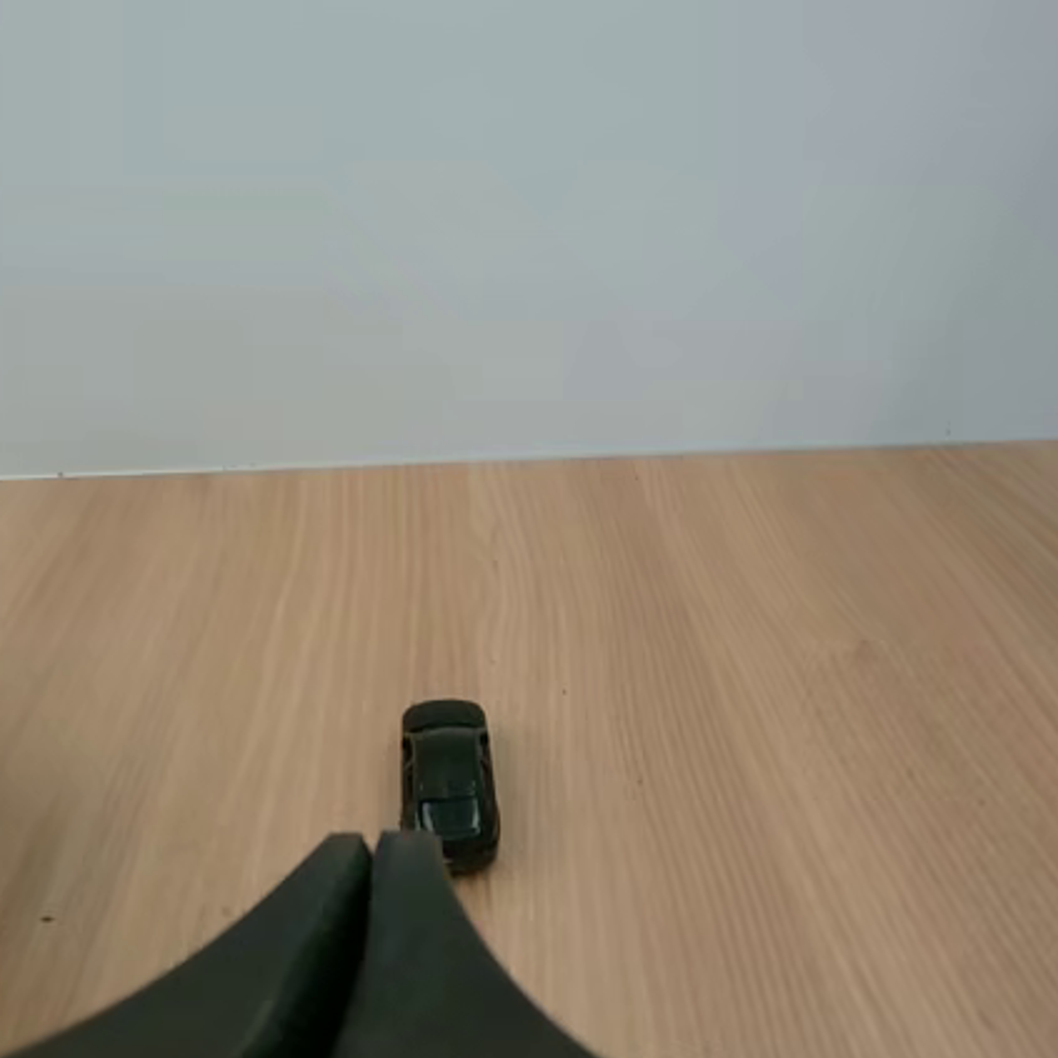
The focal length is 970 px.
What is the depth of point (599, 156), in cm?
41.2
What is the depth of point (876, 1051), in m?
0.23
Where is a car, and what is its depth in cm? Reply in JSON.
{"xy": [446, 756], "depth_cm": 28.5}
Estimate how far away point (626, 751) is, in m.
0.31
